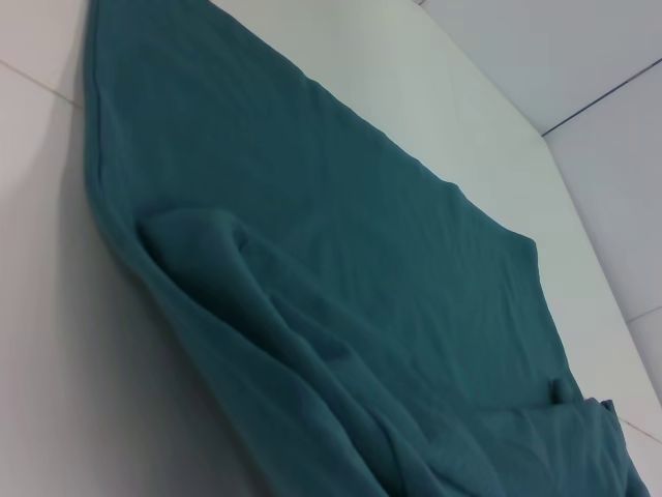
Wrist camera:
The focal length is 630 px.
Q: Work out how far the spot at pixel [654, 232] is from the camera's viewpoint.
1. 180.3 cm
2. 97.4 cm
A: 2
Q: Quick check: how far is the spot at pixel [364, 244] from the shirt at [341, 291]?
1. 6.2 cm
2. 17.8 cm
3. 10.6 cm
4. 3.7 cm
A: 1
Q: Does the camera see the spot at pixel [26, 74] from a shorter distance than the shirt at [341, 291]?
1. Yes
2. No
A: 1
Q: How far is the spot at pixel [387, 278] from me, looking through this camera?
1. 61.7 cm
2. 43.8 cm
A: 2
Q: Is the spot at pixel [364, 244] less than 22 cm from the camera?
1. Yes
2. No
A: 2
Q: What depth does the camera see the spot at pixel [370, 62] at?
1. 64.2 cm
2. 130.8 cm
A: 1
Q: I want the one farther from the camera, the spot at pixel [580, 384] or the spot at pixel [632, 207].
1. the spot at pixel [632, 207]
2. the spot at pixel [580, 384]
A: 1
